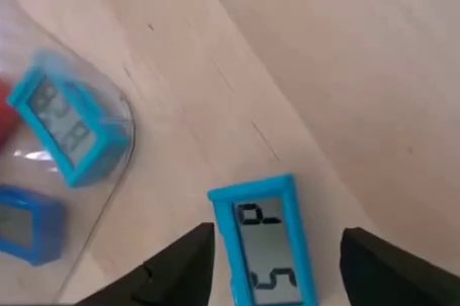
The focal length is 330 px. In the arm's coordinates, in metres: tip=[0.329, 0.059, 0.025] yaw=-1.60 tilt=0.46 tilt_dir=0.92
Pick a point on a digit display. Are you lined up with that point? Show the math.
Digit display: pixel (258, 213)
Spot straight below the gripper: (298, 219)
Gap right in the picture ≈ -0.017 m
Gap up in the picture ≈ 0.001 m
Picture right, in the arm's axes = (cos(yaw), sin(yaw)) = (cos(-1.60), sin(-1.60)) = (-0.029, -1.000)
Picture up, in the arm's axes = (-sin(yaw), cos(yaw)) = (1.000, -0.029)
Move = gap right × picture right + gap up × picture up = -0.017 × (-0.029, -1.000) + 0.001 × (1.000, -0.029) = (0.001, 0.017) m
Target = tip + move = (0.329, 0.059) + (0.001, 0.017) = (0.330, 0.076) m
Length of the move = √(0.001² + 0.017²) = 0.017 m
Lined up (within 0.02 m)? 0.017 < 0.02, so yes
